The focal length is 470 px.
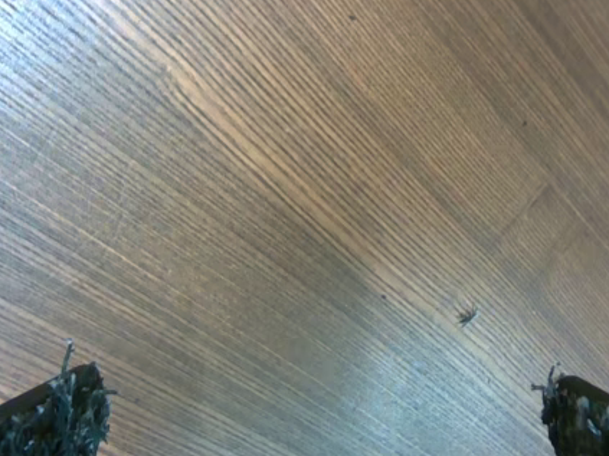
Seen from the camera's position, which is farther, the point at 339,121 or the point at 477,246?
the point at 477,246

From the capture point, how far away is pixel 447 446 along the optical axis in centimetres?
24.4

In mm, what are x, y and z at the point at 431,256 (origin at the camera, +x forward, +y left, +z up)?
(220, -61, -14)

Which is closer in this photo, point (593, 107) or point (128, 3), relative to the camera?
point (128, 3)

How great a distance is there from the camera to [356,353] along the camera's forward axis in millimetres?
218

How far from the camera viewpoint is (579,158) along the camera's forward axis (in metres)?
0.236

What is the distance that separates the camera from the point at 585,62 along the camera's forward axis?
227 mm

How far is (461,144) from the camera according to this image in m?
0.214

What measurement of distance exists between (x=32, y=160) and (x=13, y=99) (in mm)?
21

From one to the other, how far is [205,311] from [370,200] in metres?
0.085

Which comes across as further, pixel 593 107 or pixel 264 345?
pixel 593 107

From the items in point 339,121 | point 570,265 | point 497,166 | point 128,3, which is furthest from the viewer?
point 570,265

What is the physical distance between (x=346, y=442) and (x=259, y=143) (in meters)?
0.148

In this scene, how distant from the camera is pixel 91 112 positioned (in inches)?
6.69

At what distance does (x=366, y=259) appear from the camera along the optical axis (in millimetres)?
211

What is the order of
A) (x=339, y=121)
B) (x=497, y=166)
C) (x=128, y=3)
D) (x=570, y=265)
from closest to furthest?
(x=128, y=3) < (x=339, y=121) < (x=497, y=166) < (x=570, y=265)

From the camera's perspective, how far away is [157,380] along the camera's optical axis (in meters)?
0.194

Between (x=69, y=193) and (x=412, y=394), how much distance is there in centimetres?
17.9

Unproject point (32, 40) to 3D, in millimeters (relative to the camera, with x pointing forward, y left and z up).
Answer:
(161, 91, 63)

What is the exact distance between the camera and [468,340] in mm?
236

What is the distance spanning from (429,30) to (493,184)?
78 millimetres

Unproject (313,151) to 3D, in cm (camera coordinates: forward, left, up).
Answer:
(19.5, -0.4, 3.2)

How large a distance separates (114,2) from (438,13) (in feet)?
0.426
